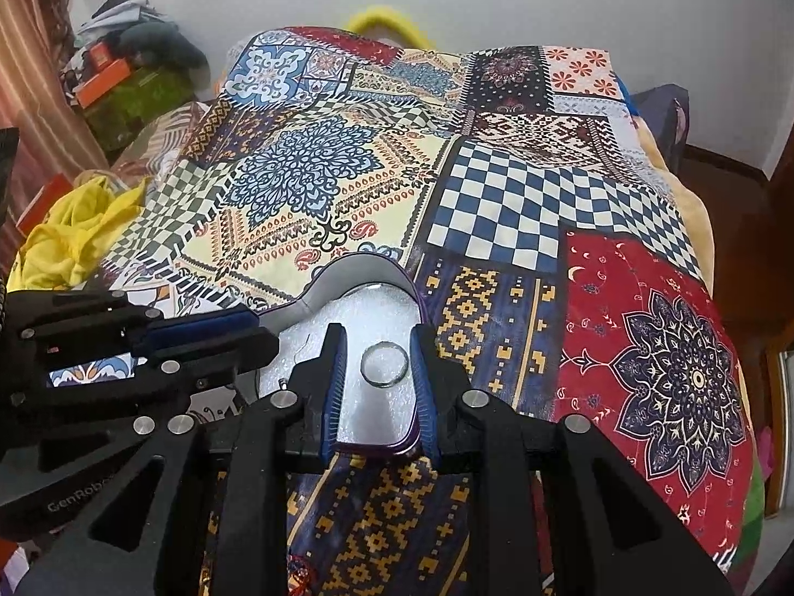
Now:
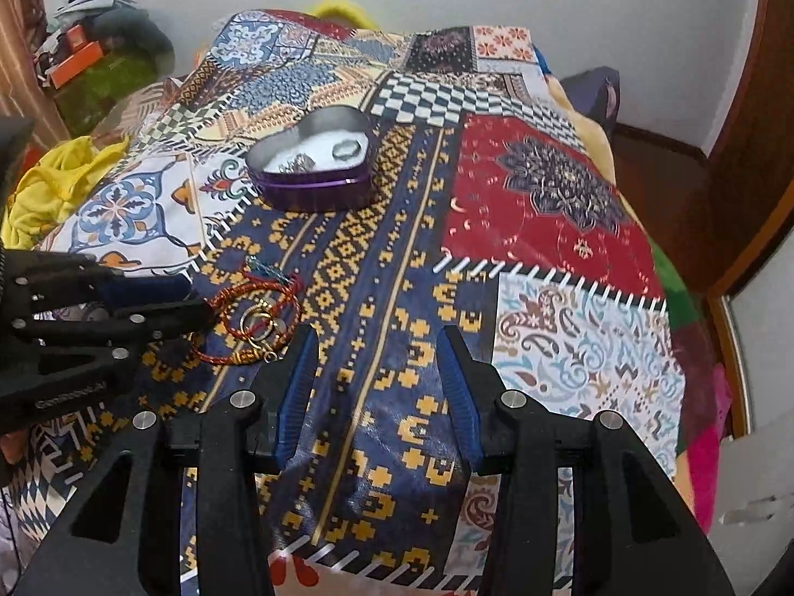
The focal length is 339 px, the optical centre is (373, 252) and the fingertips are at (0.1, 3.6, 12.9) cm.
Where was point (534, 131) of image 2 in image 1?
[654, 264]
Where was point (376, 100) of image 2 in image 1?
[436, 214]
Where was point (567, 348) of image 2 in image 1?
out of view
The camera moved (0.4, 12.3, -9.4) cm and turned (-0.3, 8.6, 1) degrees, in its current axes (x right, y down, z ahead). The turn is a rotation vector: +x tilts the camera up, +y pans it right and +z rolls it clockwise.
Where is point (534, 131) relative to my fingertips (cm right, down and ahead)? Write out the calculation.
In image 1: (654, 264)
Lens distortion: too large to triangulate
Depth by eye ≈ 28.4 cm
Right of the camera ≈ 15.5 cm
Down from the camera ≈ -11.6 cm
From the fingertips = (right, down, depth) − fingertips = (15.5, -11.6, 28.4) − (0.1, 3.6, 12.9) = (15.4, -15.2, 15.5) cm
If I closed now, would that point be between the fingertips? no
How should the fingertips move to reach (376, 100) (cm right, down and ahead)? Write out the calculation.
In image 1: (436, 214)
Lens distortion: too large to triangulate
Depth by eye ≈ 30.8 cm
Right of the camera ≈ 0.3 cm
Down from the camera ≈ -14.8 cm
From the fingertips = (right, down, depth) − fingertips = (0.3, -14.8, 30.8) − (0.1, 3.6, 12.9) = (0.2, -18.4, 17.9) cm
If I closed now, would that point be between the fingertips? no
